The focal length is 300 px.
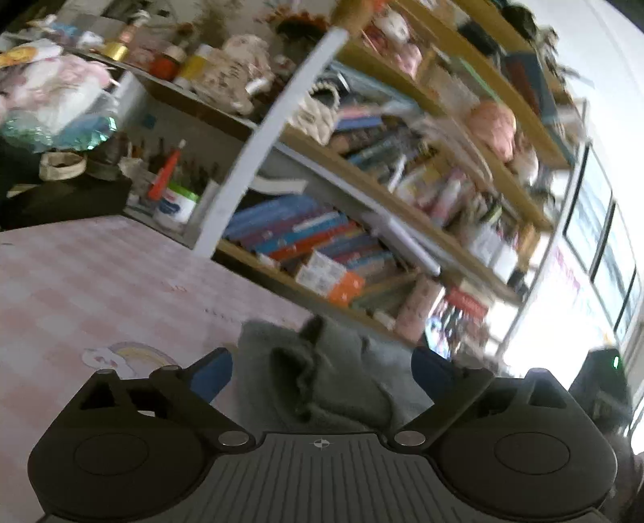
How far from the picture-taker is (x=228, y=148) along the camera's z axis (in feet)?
2.63

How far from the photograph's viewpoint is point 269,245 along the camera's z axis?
690 millimetres

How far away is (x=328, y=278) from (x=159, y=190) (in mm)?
424

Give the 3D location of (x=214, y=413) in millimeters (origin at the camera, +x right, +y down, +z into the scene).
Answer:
(-28, 35, 68)

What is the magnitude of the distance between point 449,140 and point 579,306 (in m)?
1.63

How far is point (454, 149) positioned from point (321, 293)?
1.713ft

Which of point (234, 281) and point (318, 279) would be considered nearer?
point (234, 281)

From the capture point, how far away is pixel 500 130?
648 millimetres

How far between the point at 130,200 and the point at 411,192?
0.71m

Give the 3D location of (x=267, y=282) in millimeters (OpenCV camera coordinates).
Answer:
(-133, 12, 720)

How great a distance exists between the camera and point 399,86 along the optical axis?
631mm

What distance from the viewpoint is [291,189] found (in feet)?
2.10

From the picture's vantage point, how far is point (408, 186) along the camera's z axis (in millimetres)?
747

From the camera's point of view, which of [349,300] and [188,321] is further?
[349,300]

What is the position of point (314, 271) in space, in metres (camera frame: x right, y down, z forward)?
(-0.020, -0.013, 0.676)

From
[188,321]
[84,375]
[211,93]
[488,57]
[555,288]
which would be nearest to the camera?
[84,375]

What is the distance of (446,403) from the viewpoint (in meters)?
0.07

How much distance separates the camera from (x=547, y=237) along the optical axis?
870mm

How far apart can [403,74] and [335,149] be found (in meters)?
0.27

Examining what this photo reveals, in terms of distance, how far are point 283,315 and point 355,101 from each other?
1.709 feet

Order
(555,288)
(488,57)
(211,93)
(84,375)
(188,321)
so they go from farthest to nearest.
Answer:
(555,288), (488,57), (211,93), (188,321), (84,375)

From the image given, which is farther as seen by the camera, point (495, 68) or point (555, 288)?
point (555, 288)

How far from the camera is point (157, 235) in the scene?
20.35 inches
